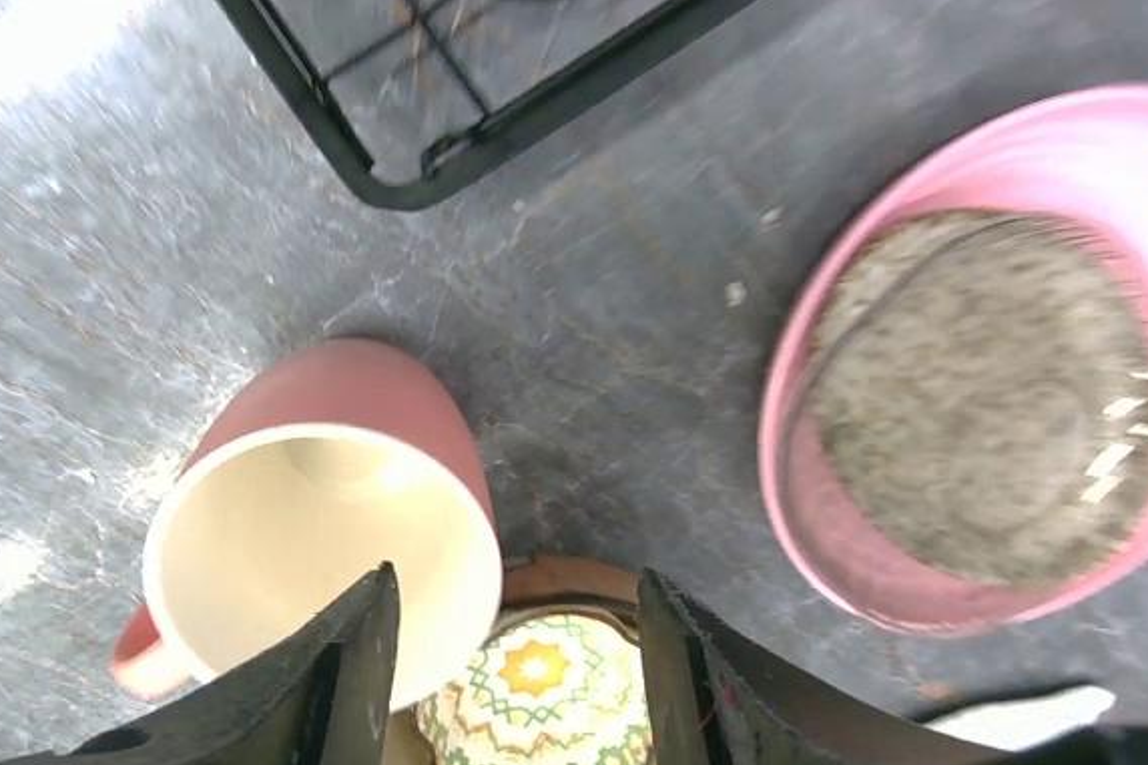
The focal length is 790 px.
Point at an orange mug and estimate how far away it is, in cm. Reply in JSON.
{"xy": [338, 466], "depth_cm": 27.7}
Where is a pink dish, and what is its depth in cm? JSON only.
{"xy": [1086, 155], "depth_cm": 25.1}
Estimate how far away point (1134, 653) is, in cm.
37.9
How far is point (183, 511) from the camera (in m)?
0.17
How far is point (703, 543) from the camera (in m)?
0.32
